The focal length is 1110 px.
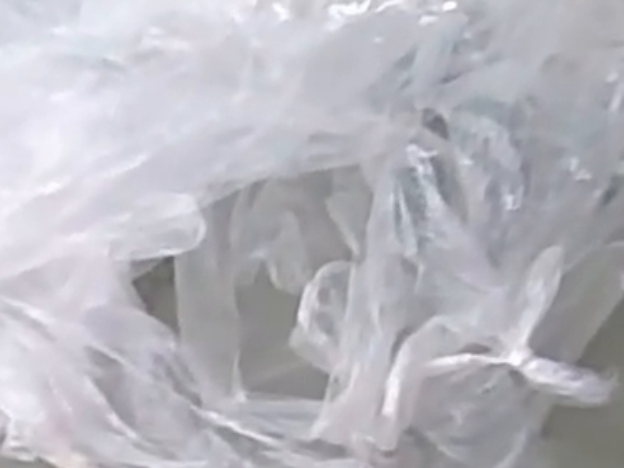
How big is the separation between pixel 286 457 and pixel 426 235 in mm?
102

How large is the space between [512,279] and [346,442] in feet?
0.30

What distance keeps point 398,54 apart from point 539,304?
128mm

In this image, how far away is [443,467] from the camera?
44.4 cm

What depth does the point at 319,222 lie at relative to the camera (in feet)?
1.56

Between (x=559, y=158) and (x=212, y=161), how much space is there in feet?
0.50

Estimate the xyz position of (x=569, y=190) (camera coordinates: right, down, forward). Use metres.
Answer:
(0.105, -0.018, 0.461)

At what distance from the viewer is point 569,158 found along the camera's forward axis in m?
0.47

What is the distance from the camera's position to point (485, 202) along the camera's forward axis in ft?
1.48

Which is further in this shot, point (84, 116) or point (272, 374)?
point (272, 374)

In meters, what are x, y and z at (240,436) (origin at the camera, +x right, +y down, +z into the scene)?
(-0.029, 0.081, 0.445)

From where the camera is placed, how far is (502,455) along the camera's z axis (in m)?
0.44

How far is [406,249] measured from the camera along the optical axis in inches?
16.98

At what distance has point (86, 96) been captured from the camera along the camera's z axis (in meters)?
0.42

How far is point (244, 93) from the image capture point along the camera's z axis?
1.397 ft

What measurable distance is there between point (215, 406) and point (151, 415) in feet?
0.09

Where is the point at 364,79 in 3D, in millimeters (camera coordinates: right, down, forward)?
(22, -66, 472)

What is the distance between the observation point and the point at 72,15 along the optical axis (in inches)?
17.68

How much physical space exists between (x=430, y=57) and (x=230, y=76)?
0.11m
